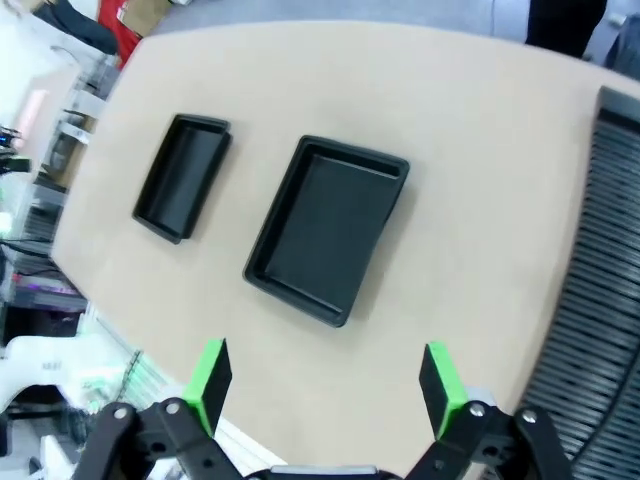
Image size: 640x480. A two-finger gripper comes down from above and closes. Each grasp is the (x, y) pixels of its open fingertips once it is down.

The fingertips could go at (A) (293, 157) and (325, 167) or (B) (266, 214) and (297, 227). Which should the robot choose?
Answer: B

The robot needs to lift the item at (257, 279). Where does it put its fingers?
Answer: [[363, 244], [391, 255]]

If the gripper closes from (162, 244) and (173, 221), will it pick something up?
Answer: Yes

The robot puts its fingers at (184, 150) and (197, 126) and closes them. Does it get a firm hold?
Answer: No

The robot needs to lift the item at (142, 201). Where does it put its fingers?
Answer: [[196, 138], [209, 113]]

